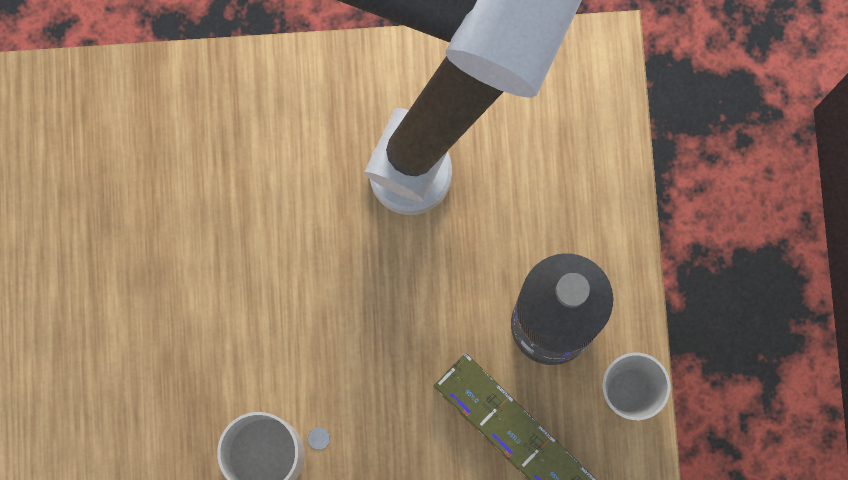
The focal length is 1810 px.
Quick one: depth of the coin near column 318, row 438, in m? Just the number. 1.93
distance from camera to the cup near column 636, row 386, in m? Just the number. 1.94
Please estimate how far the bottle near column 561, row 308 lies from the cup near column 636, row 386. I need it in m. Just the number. 0.30
